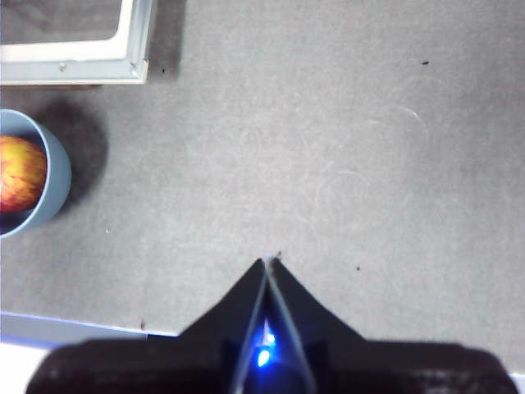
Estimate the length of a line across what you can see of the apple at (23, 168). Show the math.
Physical size ≈ 6.6 cm
Opposite edges: (23, 139), (23, 210)
Size in pixels = 210 - 139 = 71 px
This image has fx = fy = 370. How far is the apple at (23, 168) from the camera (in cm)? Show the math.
Depth = focal length * physical size / size in pixels = 370 * 6.6 / 71 = 34.4 cm
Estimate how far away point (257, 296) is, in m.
0.10
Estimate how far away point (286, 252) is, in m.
0.33
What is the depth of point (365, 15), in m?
0.34
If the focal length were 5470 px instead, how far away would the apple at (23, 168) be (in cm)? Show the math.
Depth = focal length * physical size / size in pixels = 5470 * 6.6 / 71 = 508.5 cm
